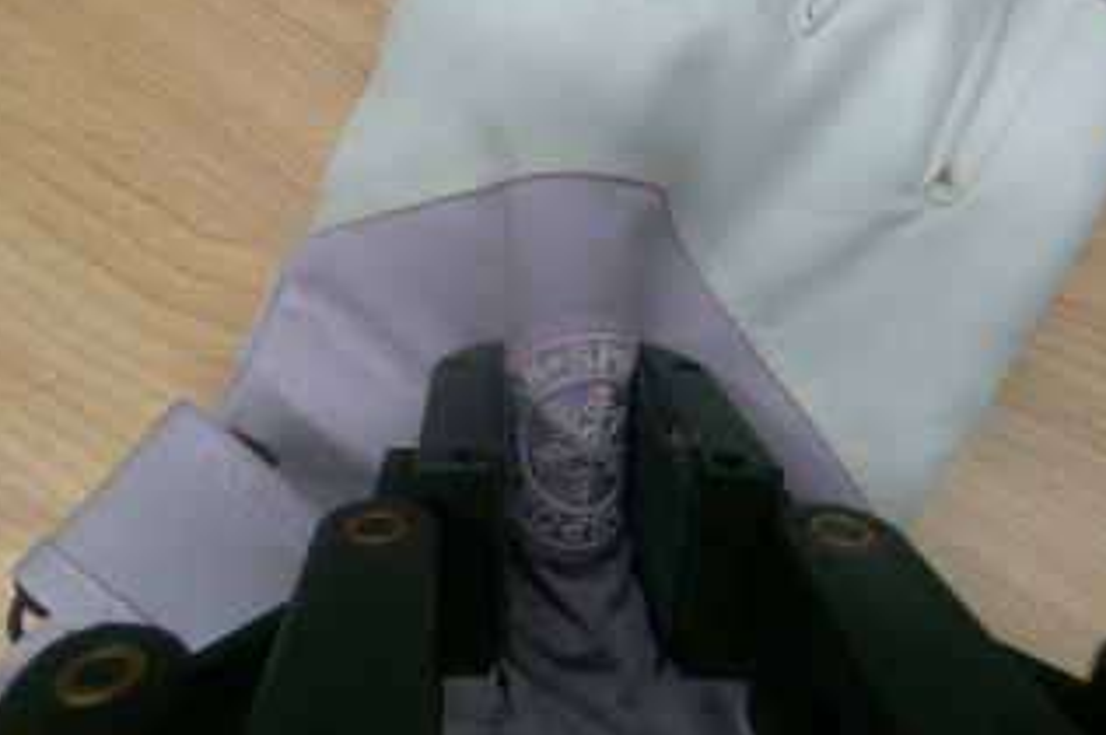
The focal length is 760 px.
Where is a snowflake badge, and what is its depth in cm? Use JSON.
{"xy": [568, 376], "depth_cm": 9.8}
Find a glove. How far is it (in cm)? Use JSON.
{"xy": [838, 155], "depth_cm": 12.1}
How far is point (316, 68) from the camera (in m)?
0.188
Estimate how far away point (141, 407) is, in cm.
16.4
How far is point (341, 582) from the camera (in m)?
0.063
